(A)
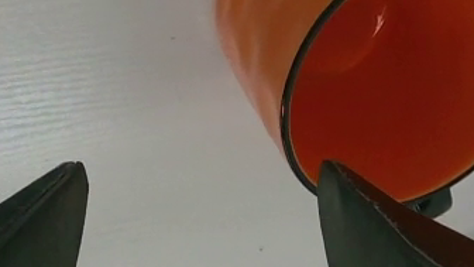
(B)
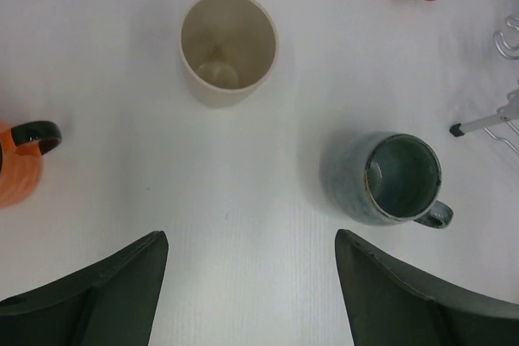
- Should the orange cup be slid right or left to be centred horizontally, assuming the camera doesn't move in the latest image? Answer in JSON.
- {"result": "right"}
